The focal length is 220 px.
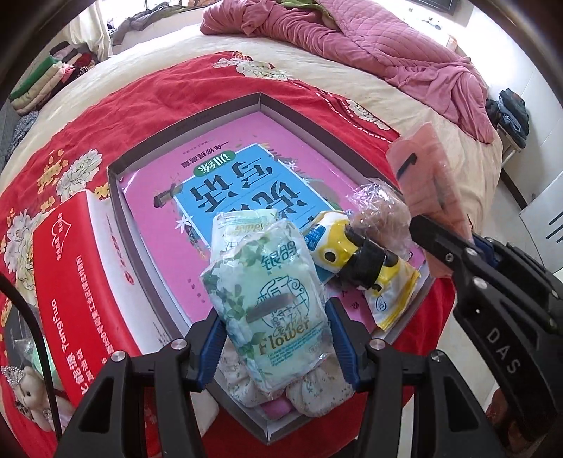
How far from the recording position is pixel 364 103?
30.8 cm

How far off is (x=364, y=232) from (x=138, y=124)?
36.5 centimetres

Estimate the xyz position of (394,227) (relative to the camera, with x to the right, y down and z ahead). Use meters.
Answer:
(0.094, -0.015, 0.158)

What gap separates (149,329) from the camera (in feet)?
0.325

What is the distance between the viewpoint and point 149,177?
0.670 ft

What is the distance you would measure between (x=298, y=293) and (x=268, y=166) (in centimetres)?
16.5

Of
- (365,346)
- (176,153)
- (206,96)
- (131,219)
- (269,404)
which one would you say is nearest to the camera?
(365,346)

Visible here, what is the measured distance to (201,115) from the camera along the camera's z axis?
0.223 metres

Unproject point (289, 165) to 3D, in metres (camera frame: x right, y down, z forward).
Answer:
(0.011, -0.087, 0.223)

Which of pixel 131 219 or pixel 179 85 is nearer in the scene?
pixel 131 219

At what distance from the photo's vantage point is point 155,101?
0.289 meters

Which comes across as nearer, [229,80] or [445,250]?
[445,250]

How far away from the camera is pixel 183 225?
0.609ft

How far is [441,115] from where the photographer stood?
375 mm

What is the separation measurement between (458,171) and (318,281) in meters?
0.351

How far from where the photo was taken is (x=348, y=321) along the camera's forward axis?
0.090 meters

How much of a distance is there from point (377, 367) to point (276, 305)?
0.167 feet

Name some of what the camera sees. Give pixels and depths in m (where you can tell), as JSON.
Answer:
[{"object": "red box", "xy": [74, 268]}, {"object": "shallow grey tray", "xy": [130, 247], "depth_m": 0.148}, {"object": "crumpled clear bag", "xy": [380, 208]}]
